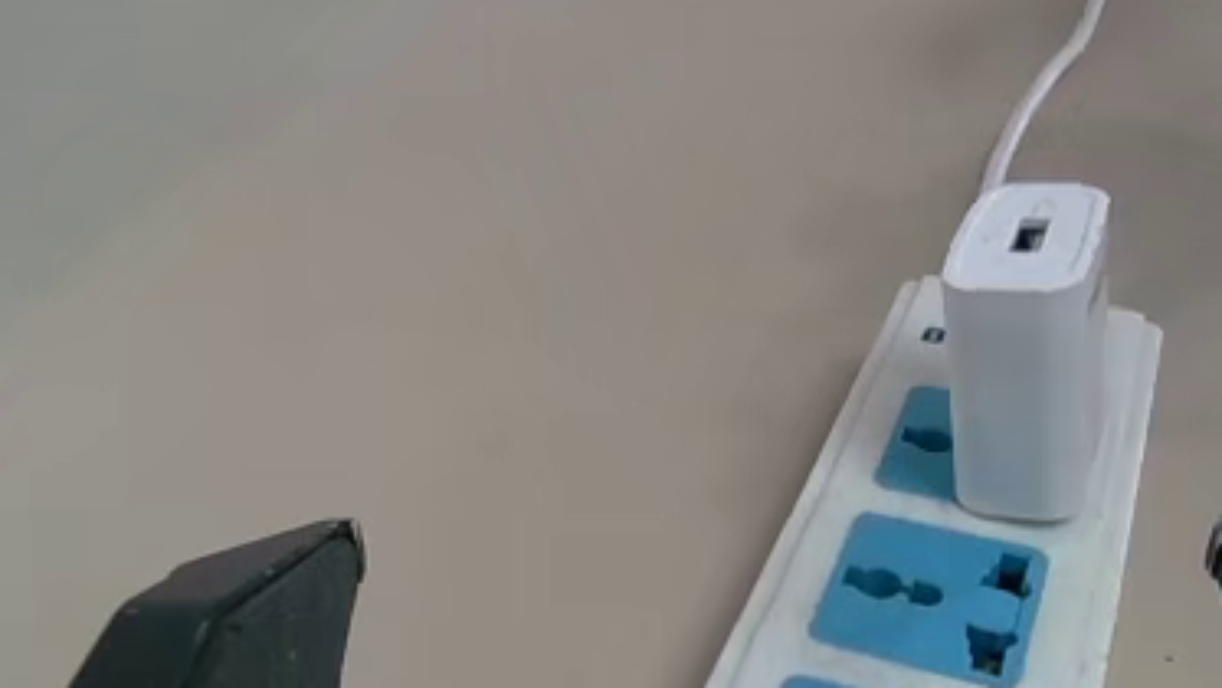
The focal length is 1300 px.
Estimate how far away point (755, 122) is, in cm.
43.9
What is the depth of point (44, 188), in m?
0.41
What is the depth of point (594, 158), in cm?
42.1
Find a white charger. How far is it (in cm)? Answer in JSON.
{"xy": [1030, 250], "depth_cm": 20.7}
